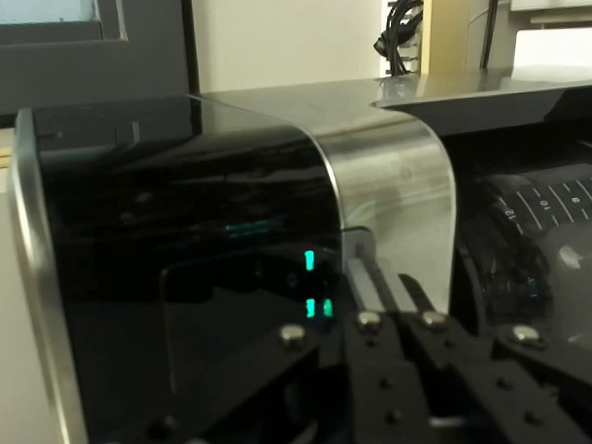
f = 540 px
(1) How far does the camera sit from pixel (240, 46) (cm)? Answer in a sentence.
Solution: In camera coordinates, pixel (240, 46) has a depth of 57.7 centimeters.
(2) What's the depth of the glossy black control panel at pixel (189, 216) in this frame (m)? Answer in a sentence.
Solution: Along the camera's viewing axis, the glossy black control panel at pixel (189, 216) is 0.147 meters out.
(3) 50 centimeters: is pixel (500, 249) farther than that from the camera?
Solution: no
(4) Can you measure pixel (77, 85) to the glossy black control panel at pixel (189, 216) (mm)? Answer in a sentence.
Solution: The Euclidean distance from pixel (77, 85) to the glossy black control panel at pixel (189, 216) measures 405 millimeters.
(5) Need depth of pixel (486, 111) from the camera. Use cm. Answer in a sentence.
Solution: Along the camera's viewing axis, pixel (486, 111) is 22.9 centimeters out.
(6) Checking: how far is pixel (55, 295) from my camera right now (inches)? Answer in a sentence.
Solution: Looking through the camera, pixel (55, 295) is about 5.5 inches away.
